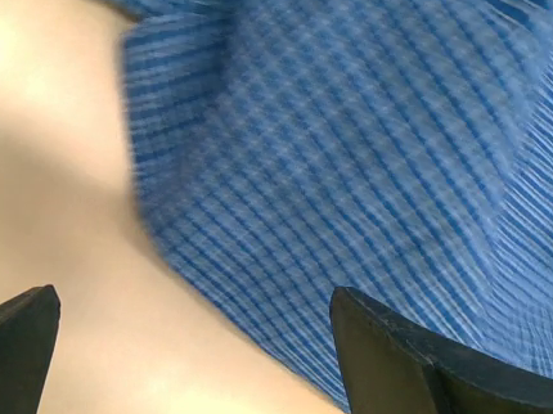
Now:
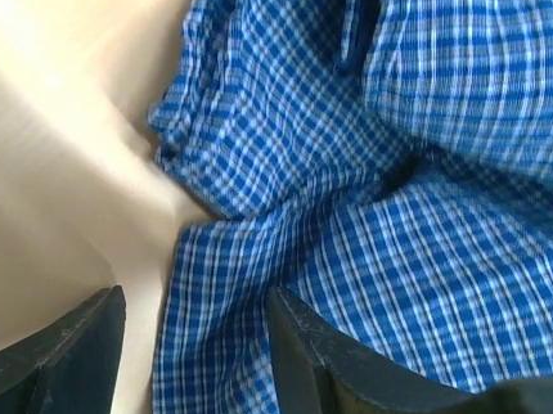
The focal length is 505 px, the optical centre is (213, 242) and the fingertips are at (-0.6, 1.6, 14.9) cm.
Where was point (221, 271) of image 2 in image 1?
[157, 62]
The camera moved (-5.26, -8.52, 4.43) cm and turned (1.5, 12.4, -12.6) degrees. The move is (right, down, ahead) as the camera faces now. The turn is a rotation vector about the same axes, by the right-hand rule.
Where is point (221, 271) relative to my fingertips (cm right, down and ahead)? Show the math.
Same point in image 1: (157, 62)
Lens distortion: small
With the camera's turn undone = (157, 62) rotated by (-1.5, -12.4, 12.6) degrees = (85, 50)
Disparity in y = 50 − 271 = -221 px
Pixels from centre = 50 − 242 = -192 px
Depth = (focal length × move down − pixels from centre × move ahead) ÷ disparity = (505 × (-8.52) − (-192) × 4.43) ÷ (-221) = (-4302.6 − (-850.56)) ÷ (-221) = -3452.04 ÷ (-221) = 15.6 cm
Right of the camera = (x − centre x) × depth ÷ focal length = (221 − 213) × 15.6 ÷ 505 = 0.2 cm
Down from the camera = (y − centre y) × depth ÷ focal length = (271 − 242) × 15.6 ÷ 505 = 0.9 cm
From the fingertips = (right, down, depth) − fingertips = (0.2, 0.9, 15.6) − (-0.6, 1.6, 14.9) = (0.8, -0.7, 0.7) cm
Between the fingers? maybe
